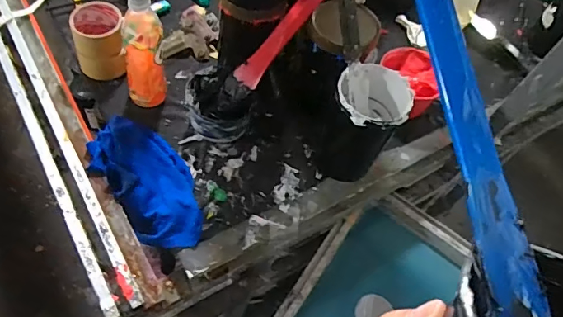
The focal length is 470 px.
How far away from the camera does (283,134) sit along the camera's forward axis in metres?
0.820

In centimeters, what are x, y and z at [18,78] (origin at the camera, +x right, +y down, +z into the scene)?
(-45.8, -13.9, 76.2)

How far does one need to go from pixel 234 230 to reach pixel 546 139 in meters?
1.924

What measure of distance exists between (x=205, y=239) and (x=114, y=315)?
0.166 meters

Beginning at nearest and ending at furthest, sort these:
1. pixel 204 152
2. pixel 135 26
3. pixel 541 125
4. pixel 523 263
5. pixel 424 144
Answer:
1. pixel 523 263
2. pixel 135 26
3. pixel 204 152
4. pixel 424 144
5. pixel 541 125

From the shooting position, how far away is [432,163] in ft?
2.936

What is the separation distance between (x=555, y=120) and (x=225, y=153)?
779 mm

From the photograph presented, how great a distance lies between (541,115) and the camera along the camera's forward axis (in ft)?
3.405

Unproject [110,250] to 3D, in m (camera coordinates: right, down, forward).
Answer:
(-0.233, 0.125, 0.612)

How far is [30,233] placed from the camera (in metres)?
1.493

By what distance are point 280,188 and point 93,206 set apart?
285 millimetres

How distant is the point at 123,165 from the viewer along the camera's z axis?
70.0 centimetres

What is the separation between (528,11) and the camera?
1.061 metres

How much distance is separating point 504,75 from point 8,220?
1515mm

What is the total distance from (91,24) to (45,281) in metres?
0.991

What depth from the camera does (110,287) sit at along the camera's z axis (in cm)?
59.8

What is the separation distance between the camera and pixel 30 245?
4.863 ft

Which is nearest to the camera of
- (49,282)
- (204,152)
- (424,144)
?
(204,152)

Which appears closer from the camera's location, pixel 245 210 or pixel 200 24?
pixel 245 210

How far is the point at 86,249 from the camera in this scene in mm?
609

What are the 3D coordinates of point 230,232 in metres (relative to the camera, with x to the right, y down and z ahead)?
(-0.078, 0.110, 0.694)

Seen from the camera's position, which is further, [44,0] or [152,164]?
[44,0]

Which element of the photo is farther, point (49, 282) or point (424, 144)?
point (49, 282)
